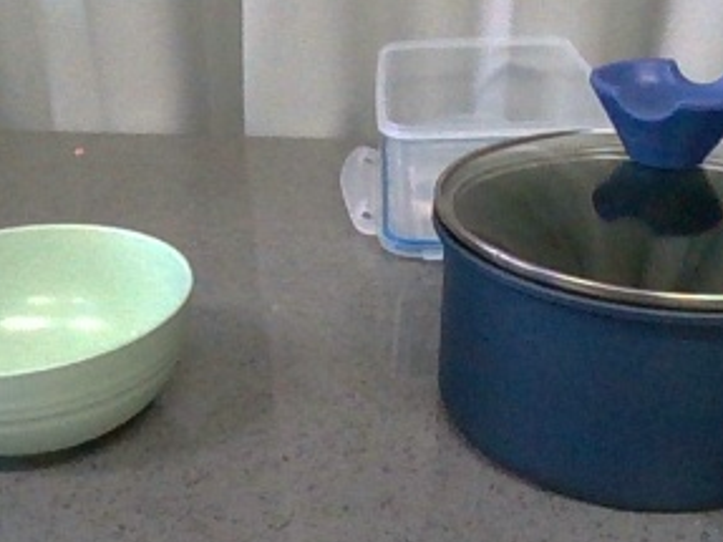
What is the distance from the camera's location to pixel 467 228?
0.368 meters

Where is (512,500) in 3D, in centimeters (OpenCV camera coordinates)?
(5.6, 8.5, 36.7)

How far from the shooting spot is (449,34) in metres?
0.744

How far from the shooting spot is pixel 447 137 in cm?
53.1

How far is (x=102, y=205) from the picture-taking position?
0.645 meters

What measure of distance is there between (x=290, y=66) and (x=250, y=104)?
0.043 metres

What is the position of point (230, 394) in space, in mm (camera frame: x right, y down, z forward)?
(-57, 54, 435)

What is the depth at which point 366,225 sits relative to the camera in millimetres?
599

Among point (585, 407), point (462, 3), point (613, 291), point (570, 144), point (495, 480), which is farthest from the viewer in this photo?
point (462, 3)

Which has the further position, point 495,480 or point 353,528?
point 495,480

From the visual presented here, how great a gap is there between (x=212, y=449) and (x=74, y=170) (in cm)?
36.5

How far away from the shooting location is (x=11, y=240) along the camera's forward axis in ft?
1.485

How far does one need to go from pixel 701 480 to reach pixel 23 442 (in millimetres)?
246

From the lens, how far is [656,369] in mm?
330

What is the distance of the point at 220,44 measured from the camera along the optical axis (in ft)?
2.569

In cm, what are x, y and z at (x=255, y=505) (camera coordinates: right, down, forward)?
(-3.9, 8.7, 36.4)

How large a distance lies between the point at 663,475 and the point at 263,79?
0.497 meters

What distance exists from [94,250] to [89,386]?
11.0 cm

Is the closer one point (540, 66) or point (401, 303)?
point (401, 303)

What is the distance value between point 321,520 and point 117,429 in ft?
0.341

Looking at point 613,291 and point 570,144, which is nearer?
point 613,291

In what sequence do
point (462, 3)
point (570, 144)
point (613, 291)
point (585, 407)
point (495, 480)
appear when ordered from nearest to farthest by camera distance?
point (613, 291), point (585, 407), point (495, 480), point (570, 144), point (462, 3)

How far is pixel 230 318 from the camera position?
501mm
